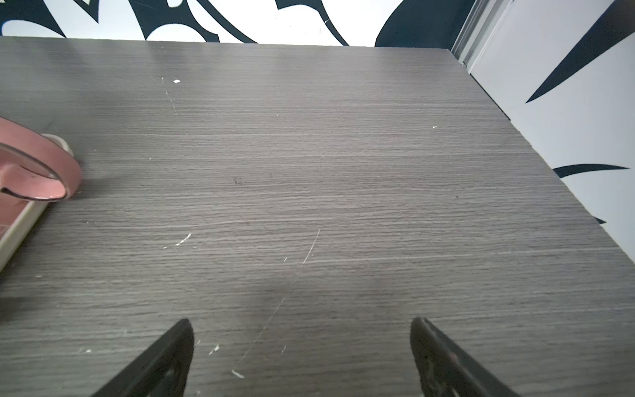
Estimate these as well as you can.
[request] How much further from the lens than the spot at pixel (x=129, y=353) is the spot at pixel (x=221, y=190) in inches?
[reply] Around 2.5 inches, I think.
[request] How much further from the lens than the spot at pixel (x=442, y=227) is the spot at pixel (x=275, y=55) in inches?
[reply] Around 5.9 inches, I think.
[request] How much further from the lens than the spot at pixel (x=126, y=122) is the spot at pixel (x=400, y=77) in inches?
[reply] Around 3.1 inches, I think.
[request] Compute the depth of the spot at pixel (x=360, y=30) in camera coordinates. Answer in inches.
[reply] It's about 14.7 inches away.
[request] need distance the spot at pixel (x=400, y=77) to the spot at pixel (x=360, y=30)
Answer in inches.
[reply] About 5.2 inches.
